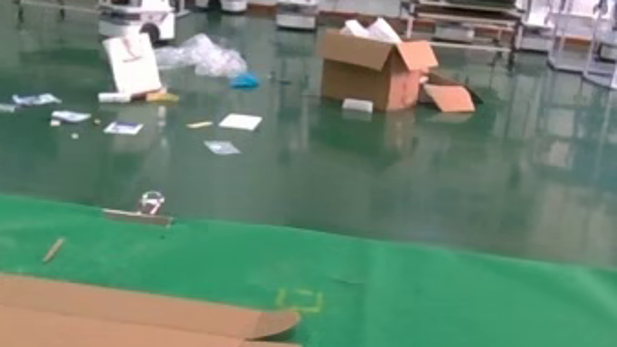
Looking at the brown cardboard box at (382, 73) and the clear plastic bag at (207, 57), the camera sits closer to the brown cardboard box.
